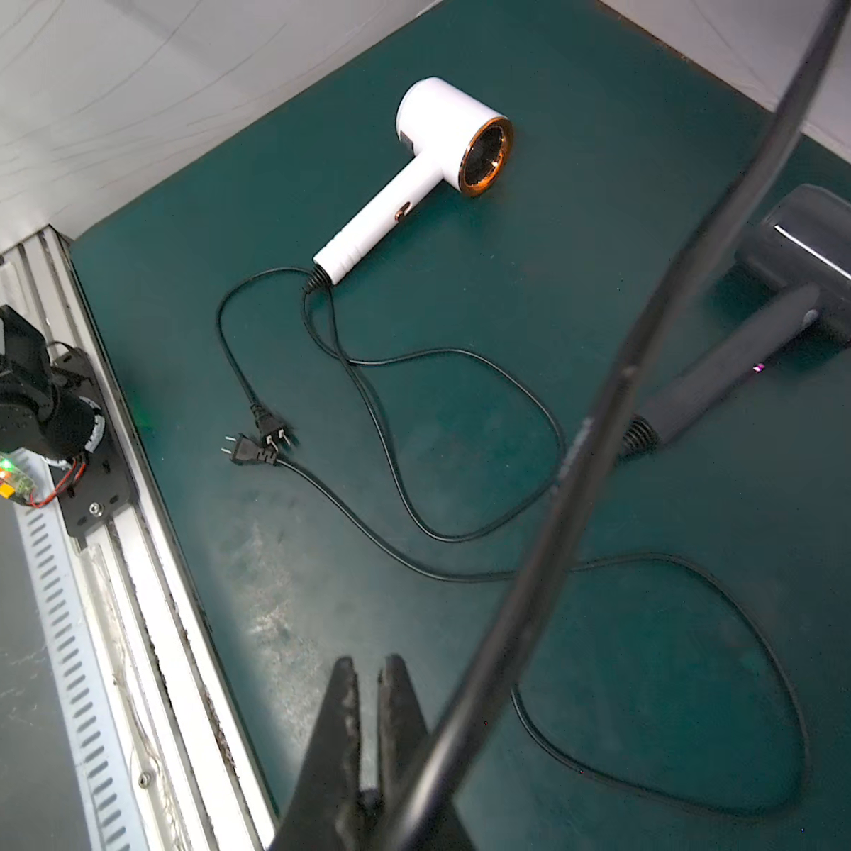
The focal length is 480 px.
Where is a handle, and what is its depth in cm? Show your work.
Position in the image: (773, 326)
Opposite edges: (651, 428), (819, 291)
Apparent size = √((819 - 651)² + (428 - 291)²) = 217 px
Physical size ≈ 16.7 cm
Distance from the camera = focal length × physical size / apparent size = 480 × 16.7 / 217 = 36.9 cm
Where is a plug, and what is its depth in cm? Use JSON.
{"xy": [248, 453], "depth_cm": 45.6}
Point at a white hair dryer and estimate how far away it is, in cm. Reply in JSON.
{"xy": [456, 134], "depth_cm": 47.9}
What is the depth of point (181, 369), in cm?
52.1
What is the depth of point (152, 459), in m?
0.485
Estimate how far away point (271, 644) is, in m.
0.395
